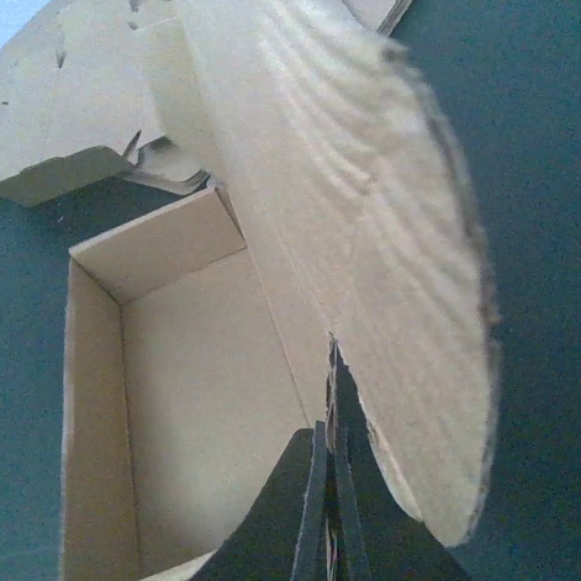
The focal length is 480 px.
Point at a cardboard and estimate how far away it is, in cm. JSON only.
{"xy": [183, 407], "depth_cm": 25.0}
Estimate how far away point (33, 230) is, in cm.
39.0
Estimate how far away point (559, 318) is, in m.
0.213
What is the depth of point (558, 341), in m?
0.208
